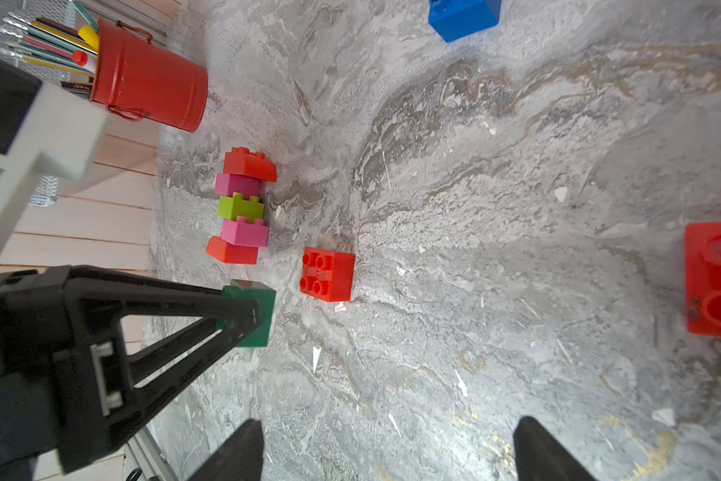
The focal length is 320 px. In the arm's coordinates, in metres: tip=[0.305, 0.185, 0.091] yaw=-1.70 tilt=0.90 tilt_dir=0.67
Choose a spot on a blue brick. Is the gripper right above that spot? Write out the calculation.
Blue brick: at (464, 0)
Where the gripper would land: (504, 383)
Error right in the picture ≈ -0.005 m
Error up in the picture ≈ 0.176 m
Picture right, in the arm's axes = (cos(yaw), sin(yaw)) = (cos(-1.70), sin(-1.70)) = (-0.129, -0.992)
Picture up, in the arm's axes = (-sin(yaw), cos(yaw)) = (0.992, -0.129)
Move = error right × picture right + error up × picture up = -0.005 × (-0.129, -0.992) + 0.176 × (0.992, -0.129) = (0.175, -0.018) m
New position = tip + move = (0.305, 0.185) + (0.175, -0.018) = (0.480, 0.167) m
Length of the move = √(0.175² + (-0.018)²) = 0.176 m
Lined up (within 0.02 m)? 0.176 ≥ 0.02, so no
